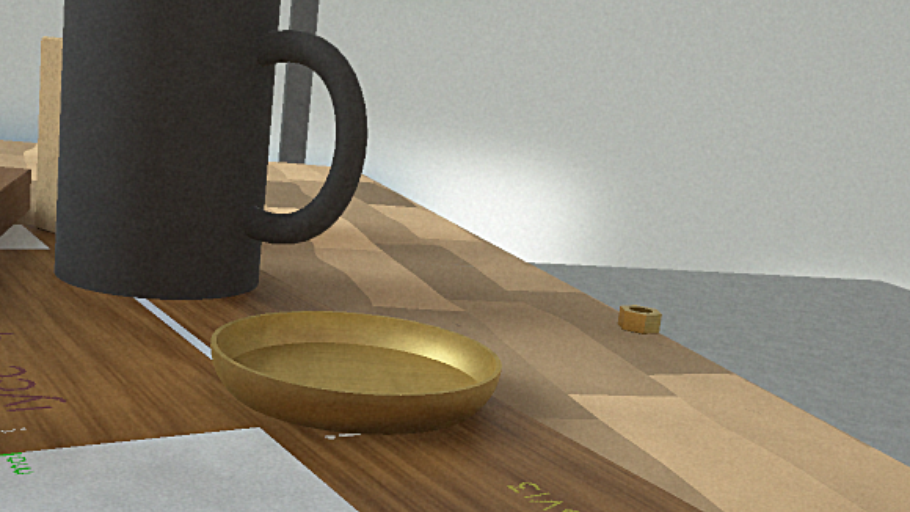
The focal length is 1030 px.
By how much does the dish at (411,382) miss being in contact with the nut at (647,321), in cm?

9

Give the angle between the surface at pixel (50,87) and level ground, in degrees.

90

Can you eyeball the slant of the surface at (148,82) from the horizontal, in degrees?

90

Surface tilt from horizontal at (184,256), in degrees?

90

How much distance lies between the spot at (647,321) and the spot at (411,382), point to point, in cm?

12

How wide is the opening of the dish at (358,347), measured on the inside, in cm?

7

